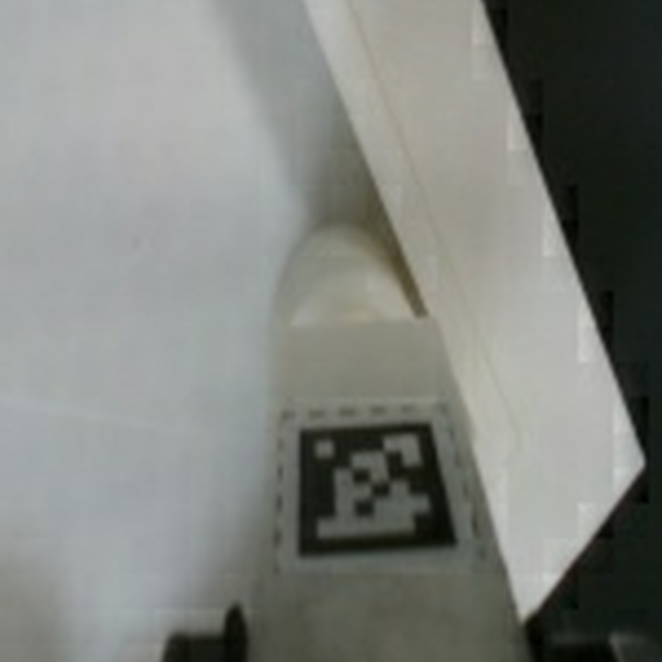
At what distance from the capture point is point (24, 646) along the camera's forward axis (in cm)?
17.3

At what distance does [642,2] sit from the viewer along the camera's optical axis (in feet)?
0.538

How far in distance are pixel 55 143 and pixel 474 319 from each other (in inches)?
3.71

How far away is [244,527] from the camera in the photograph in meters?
0.174

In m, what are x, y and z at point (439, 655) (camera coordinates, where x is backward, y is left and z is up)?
(-0.071, -0.011, -0.019)

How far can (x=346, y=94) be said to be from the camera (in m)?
0.133

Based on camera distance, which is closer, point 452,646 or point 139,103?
point 452,646

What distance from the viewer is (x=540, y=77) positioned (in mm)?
164

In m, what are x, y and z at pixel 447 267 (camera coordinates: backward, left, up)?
(-0.140, -0.024, 0.007)

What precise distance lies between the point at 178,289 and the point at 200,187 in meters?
0.015

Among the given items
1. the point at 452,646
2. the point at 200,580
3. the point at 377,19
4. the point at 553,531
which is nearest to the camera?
the point at 452,646

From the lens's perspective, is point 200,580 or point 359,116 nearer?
point 359,116

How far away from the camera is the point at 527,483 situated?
15.0 centimetres

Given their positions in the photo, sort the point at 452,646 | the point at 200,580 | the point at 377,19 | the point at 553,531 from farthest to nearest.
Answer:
the point at 200,580 → the point at 553,531 → the point at 377,19 → the point at 452,646

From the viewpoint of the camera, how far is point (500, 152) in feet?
0.451

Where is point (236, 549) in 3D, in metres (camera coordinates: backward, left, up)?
(-0.174, 0.024, -0.031)

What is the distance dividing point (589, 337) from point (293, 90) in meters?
0.071

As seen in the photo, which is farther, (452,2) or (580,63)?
(580,63)

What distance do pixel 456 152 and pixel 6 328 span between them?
10.4cm

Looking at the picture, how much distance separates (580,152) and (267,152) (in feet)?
0.248

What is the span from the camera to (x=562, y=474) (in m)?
0.151

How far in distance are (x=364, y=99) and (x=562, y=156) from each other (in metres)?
0.060

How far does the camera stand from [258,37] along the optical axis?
156mm
